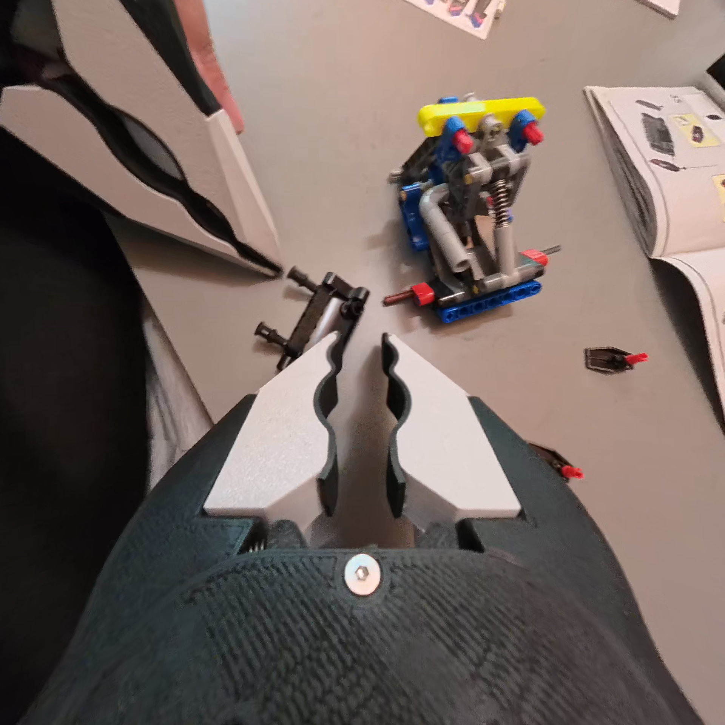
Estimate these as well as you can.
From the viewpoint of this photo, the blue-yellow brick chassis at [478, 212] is 14 cm away.
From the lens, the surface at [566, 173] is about 20 cm away.
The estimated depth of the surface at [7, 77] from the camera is 10 cm.
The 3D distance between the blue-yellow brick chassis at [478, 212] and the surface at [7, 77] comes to 18 cm.
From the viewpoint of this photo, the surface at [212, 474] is 7 cm away.
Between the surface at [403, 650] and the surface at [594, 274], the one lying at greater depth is the surface at [594, 274].
